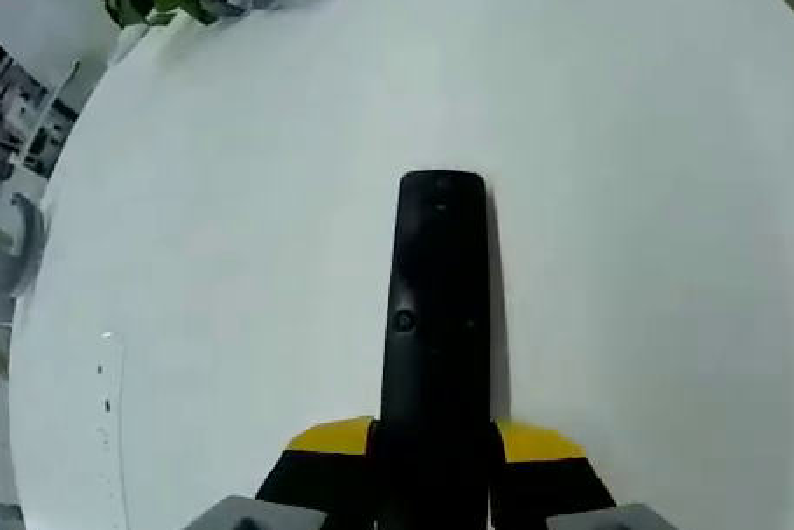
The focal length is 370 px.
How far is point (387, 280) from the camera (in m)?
0.165
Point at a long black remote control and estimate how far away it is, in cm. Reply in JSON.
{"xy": [431, 429], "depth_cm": 10.3}
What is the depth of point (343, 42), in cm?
24.7
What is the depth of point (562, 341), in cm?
13.6
